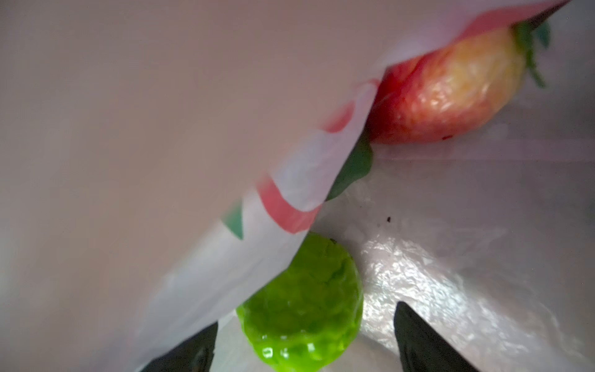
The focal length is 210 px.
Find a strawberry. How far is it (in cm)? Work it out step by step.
Position in the image: (443, 92)
Opposite edges: (438, 50), (468, 131)
Size in the image = sqrt((468 - 438)^2 + (131 - 50)^2) = 86 px
Actual size: about 3.4 cm
Distance = focal length * actual size / size in the image = 210 * 3.4 / 86 = 8.3 cm
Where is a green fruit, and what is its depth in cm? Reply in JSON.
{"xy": [300, 318], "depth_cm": 11.2}
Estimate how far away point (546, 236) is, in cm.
10.3
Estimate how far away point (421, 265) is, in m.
0.130
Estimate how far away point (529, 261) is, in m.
0.107
